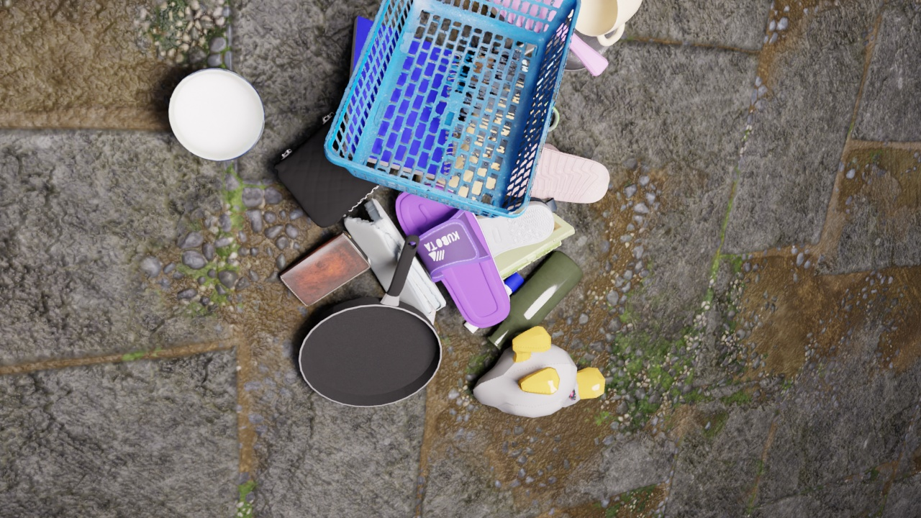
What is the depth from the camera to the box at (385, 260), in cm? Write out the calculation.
Opposite edges: (361, 218), (433, 323)
Real size across the view ≈ 19.9 cm
Apparent size = √((433 − 361)² + (323 − 218)²) = 127 px
Focal length ≈ 660 px
Distance from the camera = focal length × real size ÷ apparent size = 660 × 19.9 ÷ 127 = 103.4 cm
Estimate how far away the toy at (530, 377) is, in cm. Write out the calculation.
Opposite edges: (515, 336), (595, 398)
Real size across the view ≈ 18.7 cm
Apparent size = √((595 − 515)² + (398 − 336)²) = 101 px
Distance from the camera = focal length × real size ÷ apparent size = 660 × 18.7 ÷ 101 = 122.2 cm
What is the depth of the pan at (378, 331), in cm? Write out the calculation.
Opposite edges: (298, 354), (418, 242)
Real size across the view ≈ 25.6 cm
Apparent size = √((418 − 298)² + (354 − 242)²) = 164 px
Distance from the camera = focal length × real size ÷ apparent size = 660 × 25.6 ÷ 164 = 103.0 cm
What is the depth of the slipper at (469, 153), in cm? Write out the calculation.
Opposite edges: (401, 150), (541, 149)
Real size across the view ≈ 21.7 cm
Apparent size = √((541 − 401)² + (150 − 149)²) = 140 px
Distance from the camera = focal length × real size ÷ apparent size = 660 × 21.7 ÷ 140 = 102.3 cm
